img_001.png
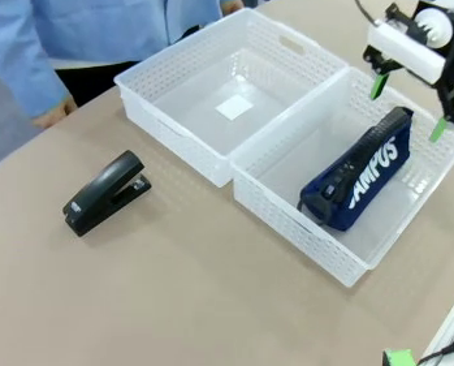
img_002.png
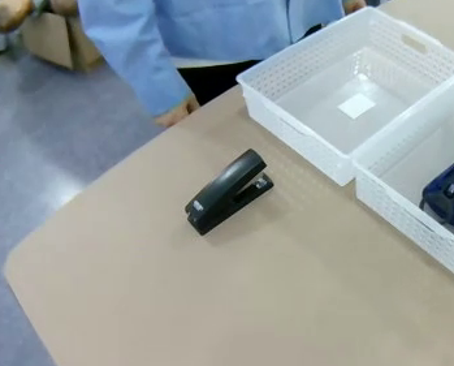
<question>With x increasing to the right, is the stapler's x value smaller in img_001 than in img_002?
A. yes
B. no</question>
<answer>A</answer>
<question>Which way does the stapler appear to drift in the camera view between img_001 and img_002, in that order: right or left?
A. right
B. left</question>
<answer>A</answer>
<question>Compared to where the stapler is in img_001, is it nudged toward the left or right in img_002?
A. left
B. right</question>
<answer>B</answer>
